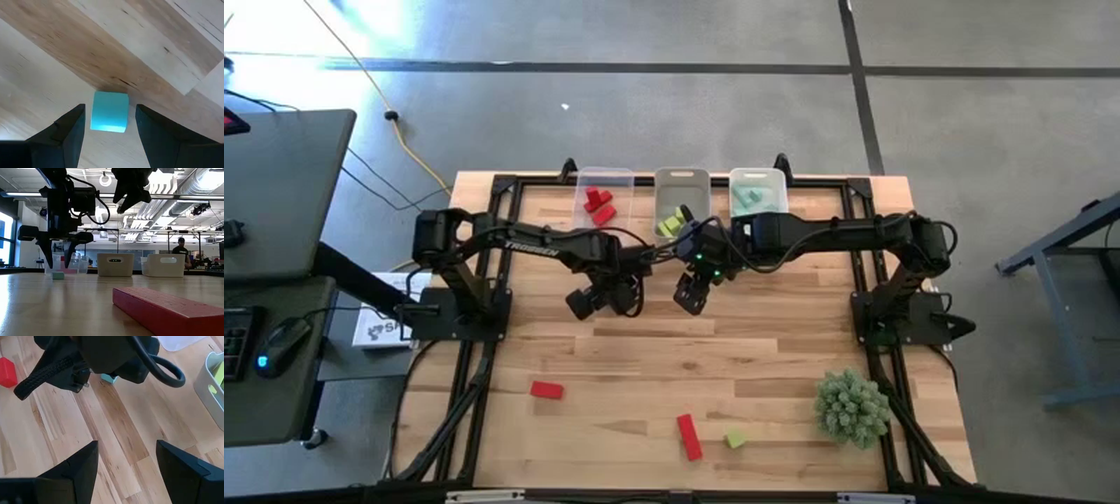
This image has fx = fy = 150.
To line the gripper up with the teal cube @ [109, 112], it needs to move 0.2 cm left.
The approach depth from the fingertips to the teal cube @ [109, 112] is about 1.1 cm.
